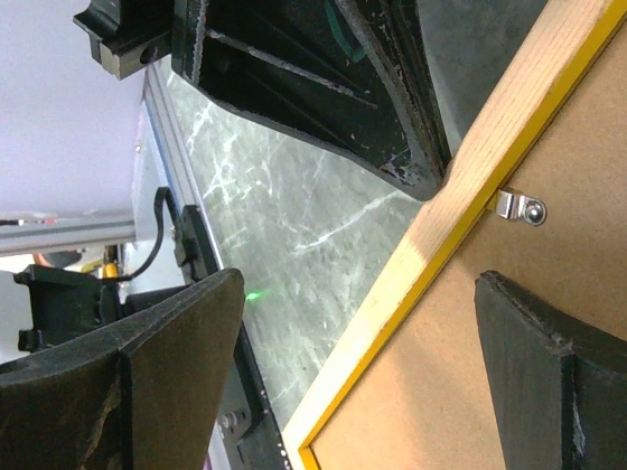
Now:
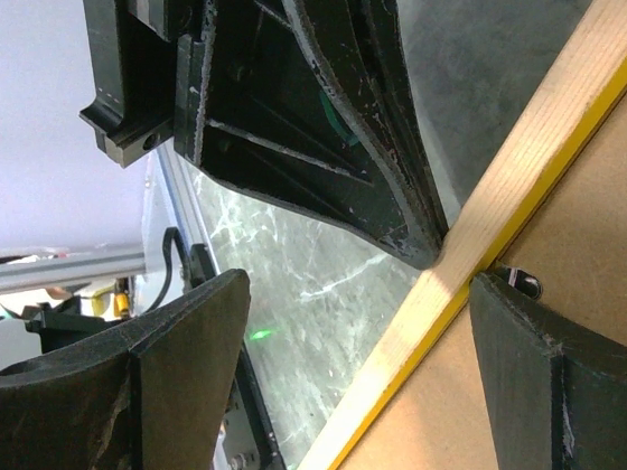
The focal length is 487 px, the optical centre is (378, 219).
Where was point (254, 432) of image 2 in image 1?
[246, 390]
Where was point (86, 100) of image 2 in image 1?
[76, 57]
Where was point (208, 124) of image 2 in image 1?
[208, 35]
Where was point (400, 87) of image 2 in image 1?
[407, 1]
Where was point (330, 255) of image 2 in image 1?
[327, 204]
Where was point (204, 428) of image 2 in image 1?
on the gripper
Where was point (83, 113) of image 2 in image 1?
[77, 18]
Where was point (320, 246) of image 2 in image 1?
[316, 196]
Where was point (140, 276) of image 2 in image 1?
[130, 245]
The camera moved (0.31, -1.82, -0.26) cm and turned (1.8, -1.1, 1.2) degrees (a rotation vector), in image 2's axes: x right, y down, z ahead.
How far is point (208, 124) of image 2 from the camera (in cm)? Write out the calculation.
In image 1: (208, 35)
Lens distortion: small
Without the rotation = (208, 35) rotated by (-1.8, 1.1, -1.2) degrees = (217, 57)
Parallax in y = 57 − 124 = -67 px
Pixels from centre = 57 − 219 = -162 px
Depth = (focal length × move down − pixels from centre × move ahead) / parallax = (487 × (-1.82) − (-162) × (-0.26)) / (-67) = (-886.34 − 42.12) / (-67) = -928.46 / (-67) = 13.9 cm
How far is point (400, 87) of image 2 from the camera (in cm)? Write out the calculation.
In image 1: (407, 1)
Lens distortion: small
Without the rotation = (407, 1) rotated by (-1.8, 1.1, -1.2) degrees = (412, 18)
Parallax in y = 18 − 87 = -69 px
Pixels from centre = 18 − 219 = -201 px
Depth = (focal length × move down − pixels from centre × move ahead) / parallax = (487 × (-1.82) − (-201) × (-0.26)) / (-69) = (-886.34 − 52.26) / (-69) = -938.6 / (-69) = 13.6 cm
